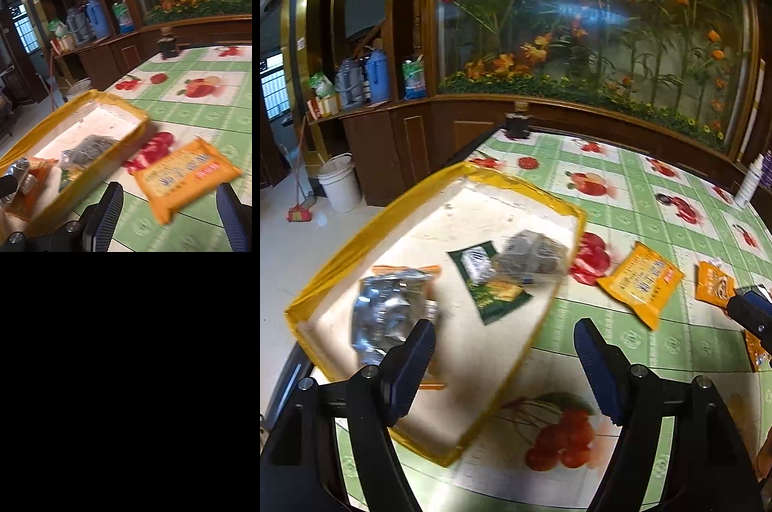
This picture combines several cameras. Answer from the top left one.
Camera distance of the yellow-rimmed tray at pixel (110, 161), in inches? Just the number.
10.5

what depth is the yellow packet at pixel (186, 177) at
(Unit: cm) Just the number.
20.1

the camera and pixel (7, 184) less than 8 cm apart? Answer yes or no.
No

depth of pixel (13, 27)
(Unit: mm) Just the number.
2977

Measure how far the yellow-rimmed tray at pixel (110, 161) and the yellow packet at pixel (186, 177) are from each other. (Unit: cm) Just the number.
10.7

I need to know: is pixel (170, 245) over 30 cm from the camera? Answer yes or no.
No

